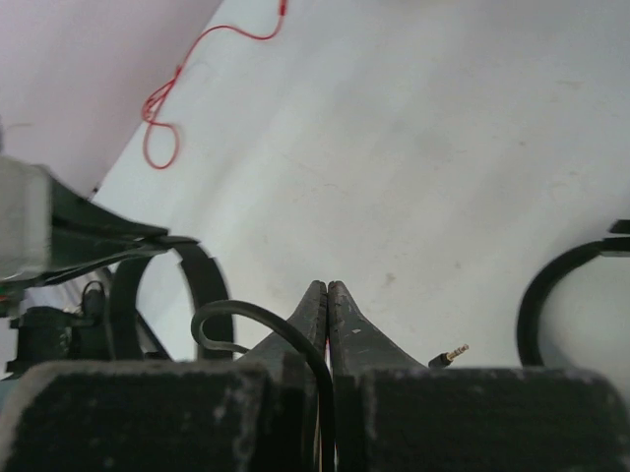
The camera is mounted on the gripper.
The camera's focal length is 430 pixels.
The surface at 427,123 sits 18 inches from the camera.
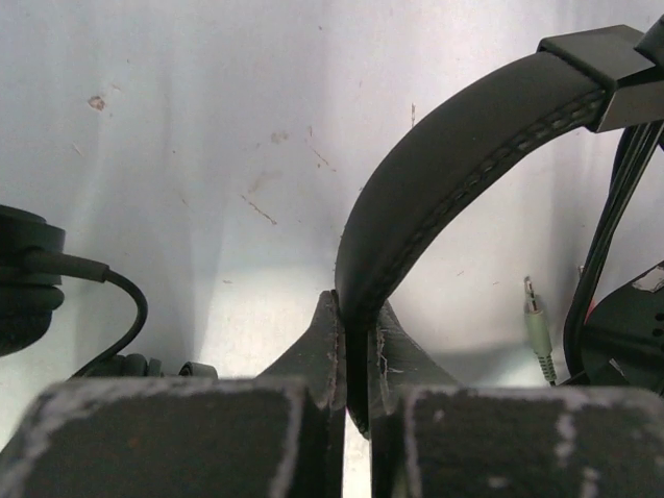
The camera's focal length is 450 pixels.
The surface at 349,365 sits 4 inches from the camera.
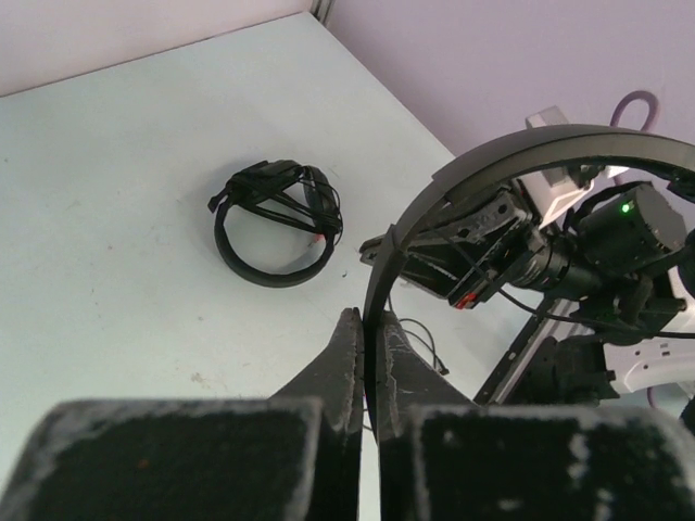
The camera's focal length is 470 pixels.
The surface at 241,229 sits 25 inches from the camera.
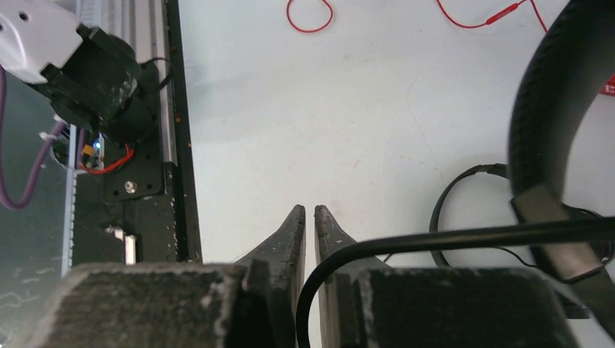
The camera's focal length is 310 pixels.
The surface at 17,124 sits 16 inches from the camera.
